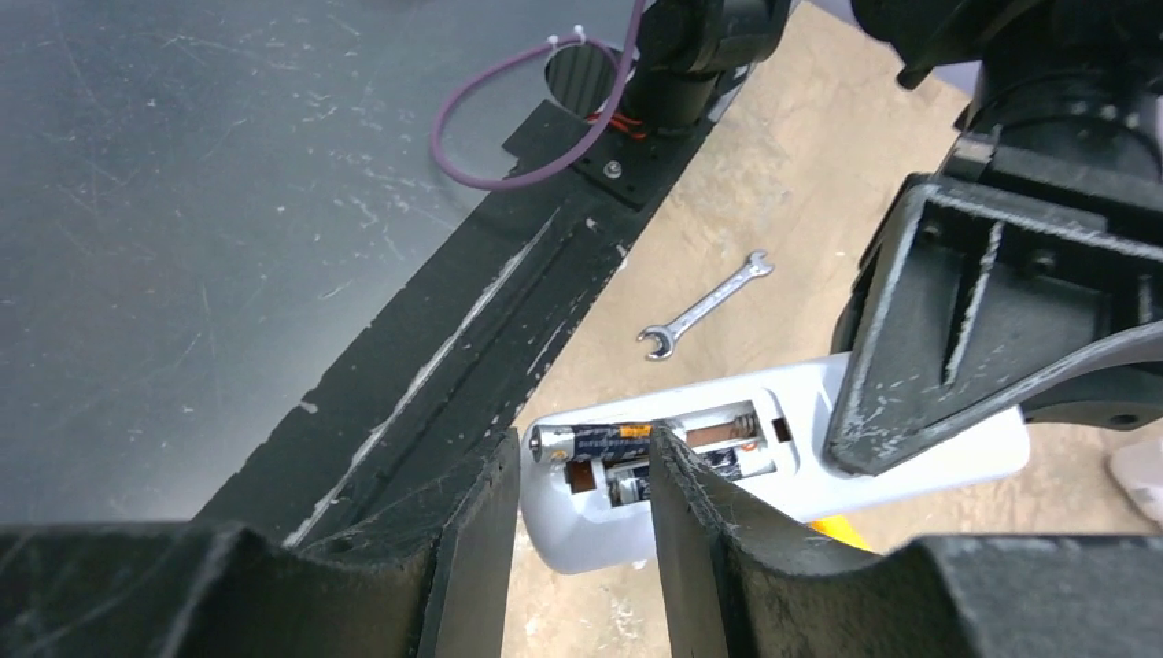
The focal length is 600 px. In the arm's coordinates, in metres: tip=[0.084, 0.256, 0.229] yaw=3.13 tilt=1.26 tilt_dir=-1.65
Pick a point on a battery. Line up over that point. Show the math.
Battery: at (616, 442)
Where the gripper would land: (579, 450)
Gap right in the picture ≈ 0.010 m
Gap up in the picture ≈ 0.003 m
Picture right, in the arm's axes = (cos(yaw), sin(yaw)) = (cos(3.13), sin(3.13)) = (-1.000, 0.012)
Picture up, in the arm's axes = (-sin(yaw), cos(yaw)) = (-0.012, -1.000)
Move = gap right × picture right + gap up × picture up = 0.010 × (-1.000, 0.012) + 0.003 × (-0.012, -1.000) = (-0.010, -0.003) m
Goal = tip + move = (0.084, 0.256) + (-0.010, -0.003) = (0.074, 0.253) m
Distance to move = √((-0.010)² + (-0.003)²) = 0.010 m
Lined up before moving (within 0.02 m)? 0.010 < 0.02, so yes
